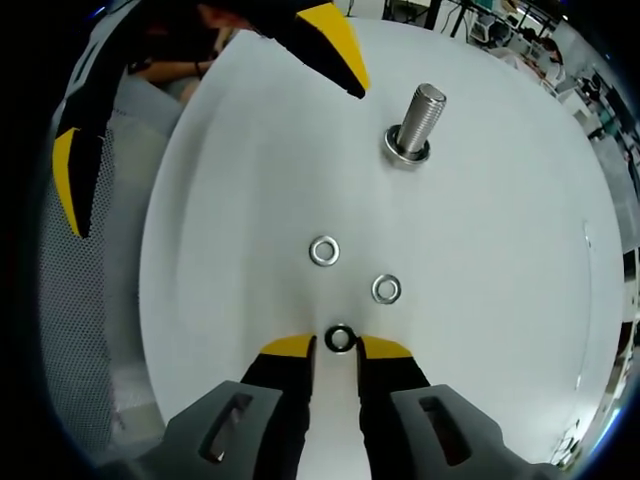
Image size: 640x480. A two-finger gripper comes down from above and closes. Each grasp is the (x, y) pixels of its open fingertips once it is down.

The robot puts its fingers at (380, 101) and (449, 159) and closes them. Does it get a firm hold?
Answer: Yes

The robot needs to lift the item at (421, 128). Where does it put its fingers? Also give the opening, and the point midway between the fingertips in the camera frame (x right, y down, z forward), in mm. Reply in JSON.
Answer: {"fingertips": [[380, 109], [452, 146]], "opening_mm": 53, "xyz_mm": [58, -77, 113]}

